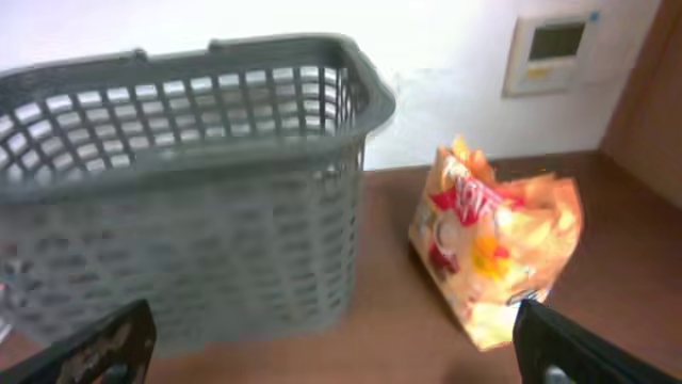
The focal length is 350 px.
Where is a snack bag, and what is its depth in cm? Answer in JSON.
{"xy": [496, 229], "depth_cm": 33.0}
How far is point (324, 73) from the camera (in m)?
0.458
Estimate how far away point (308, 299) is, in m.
0.358
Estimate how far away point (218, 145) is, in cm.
50.5
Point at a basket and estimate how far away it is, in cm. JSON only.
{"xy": [275, 108], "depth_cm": 49.0}
